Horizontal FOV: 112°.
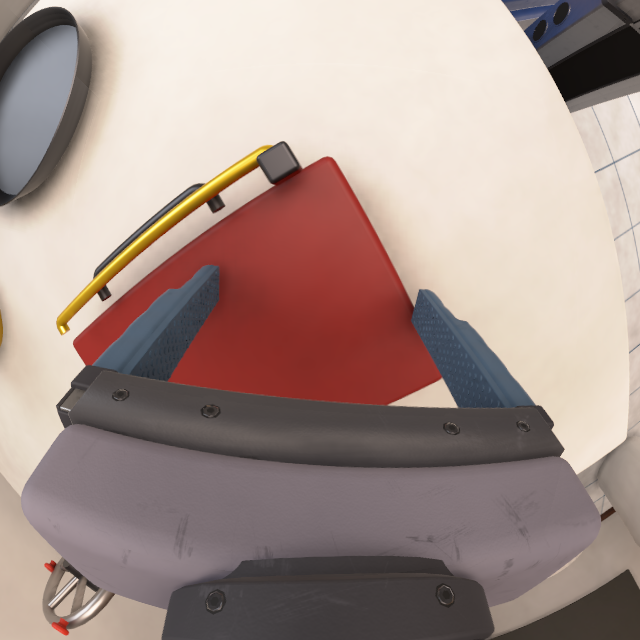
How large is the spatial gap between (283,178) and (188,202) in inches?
2.34

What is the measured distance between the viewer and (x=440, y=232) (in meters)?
0.268

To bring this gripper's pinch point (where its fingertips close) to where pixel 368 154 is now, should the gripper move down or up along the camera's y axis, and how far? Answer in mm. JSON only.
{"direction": "up", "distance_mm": 123}

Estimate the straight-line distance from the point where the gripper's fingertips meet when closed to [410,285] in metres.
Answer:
0.113

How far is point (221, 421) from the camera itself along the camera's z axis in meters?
0.068

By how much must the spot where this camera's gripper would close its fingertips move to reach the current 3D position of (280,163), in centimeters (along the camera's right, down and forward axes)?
(-2.1, -6.9, -4.4)

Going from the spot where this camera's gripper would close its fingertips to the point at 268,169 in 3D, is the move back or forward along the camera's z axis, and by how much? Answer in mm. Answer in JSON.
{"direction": "back", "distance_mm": 42}

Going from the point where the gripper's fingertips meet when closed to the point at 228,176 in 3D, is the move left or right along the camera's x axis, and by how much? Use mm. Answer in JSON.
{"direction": "left", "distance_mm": 52}

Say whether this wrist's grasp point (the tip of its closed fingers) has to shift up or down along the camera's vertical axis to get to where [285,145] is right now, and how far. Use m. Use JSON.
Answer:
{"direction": "up", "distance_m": 0.079}

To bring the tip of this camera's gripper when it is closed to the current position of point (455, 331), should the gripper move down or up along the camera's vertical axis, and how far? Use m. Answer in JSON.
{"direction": "down", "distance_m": 0.023}

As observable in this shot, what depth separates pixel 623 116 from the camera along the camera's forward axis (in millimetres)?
767

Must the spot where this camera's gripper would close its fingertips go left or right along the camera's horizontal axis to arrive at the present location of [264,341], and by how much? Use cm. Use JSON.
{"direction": "left", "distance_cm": 3.8}

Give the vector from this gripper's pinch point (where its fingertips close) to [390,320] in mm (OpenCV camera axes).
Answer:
(49, 17, 11)

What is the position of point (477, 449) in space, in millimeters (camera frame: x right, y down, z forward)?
(38, 31, 68)

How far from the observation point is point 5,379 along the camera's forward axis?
369 millimetres

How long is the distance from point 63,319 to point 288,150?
8.53 inches

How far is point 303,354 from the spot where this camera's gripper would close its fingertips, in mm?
48

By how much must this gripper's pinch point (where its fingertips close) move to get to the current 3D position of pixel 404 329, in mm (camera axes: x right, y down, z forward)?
(59, 23, 12)

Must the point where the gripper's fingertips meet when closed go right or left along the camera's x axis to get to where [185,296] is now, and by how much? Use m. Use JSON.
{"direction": "left", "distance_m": 0.065}
